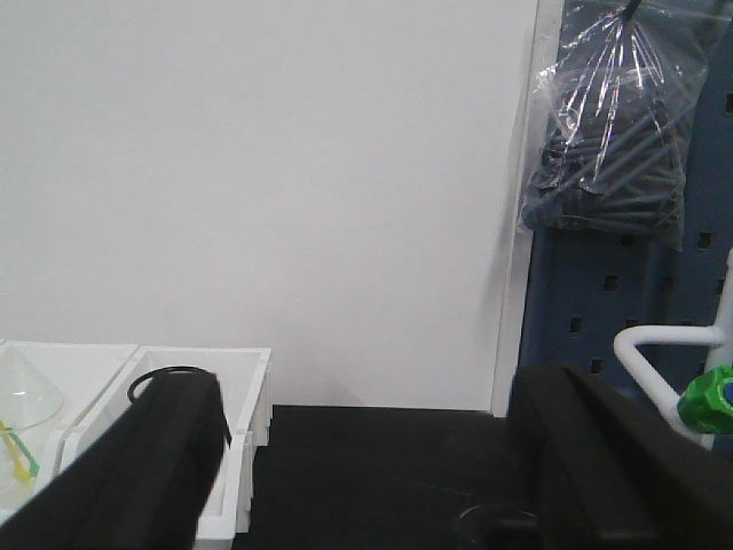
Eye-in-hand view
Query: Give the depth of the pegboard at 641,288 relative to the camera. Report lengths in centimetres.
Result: 69.5
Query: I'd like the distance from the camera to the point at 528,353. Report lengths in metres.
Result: 0.725
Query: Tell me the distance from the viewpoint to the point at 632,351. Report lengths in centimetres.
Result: 53.2
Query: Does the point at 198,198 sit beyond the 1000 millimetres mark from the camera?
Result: no
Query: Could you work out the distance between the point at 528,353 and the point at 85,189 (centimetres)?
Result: 58.0
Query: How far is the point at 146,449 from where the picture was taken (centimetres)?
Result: 8.4
